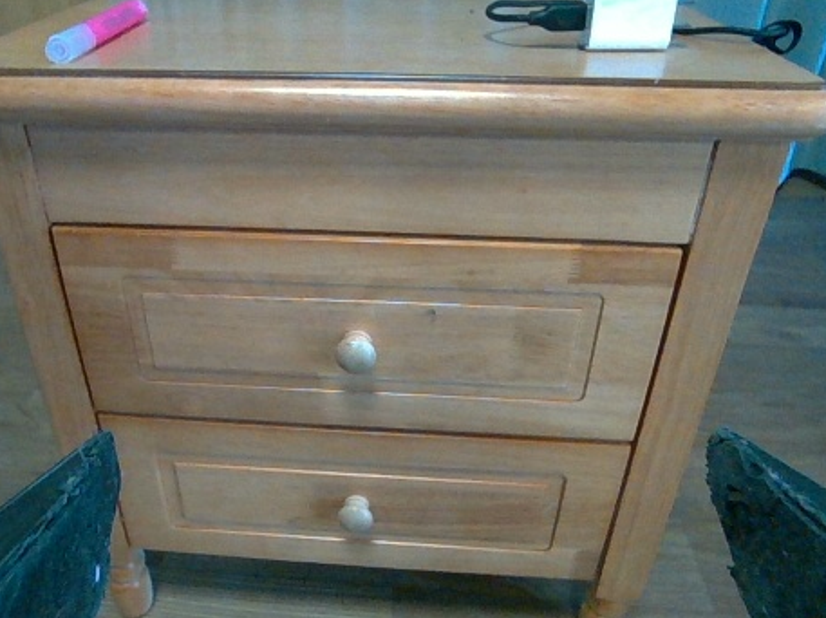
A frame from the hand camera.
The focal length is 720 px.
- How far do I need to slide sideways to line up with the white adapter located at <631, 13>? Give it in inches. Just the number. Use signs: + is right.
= 6.0
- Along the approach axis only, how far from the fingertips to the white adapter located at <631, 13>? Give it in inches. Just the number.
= 13.8
